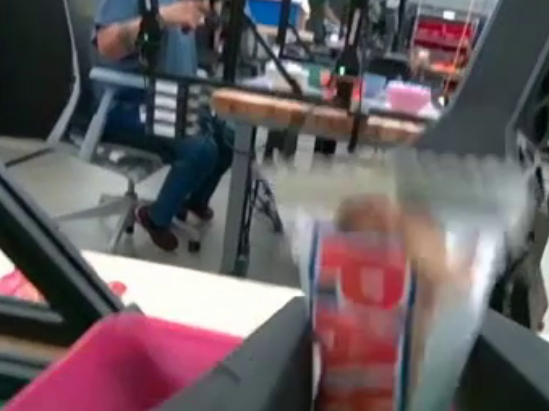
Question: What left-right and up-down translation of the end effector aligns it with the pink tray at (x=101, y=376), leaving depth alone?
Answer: left 4.5 inches, then down 3.6 inches

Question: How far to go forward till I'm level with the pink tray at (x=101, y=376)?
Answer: about 4.3 inches

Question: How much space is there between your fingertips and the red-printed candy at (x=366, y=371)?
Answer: about 0.9 inches

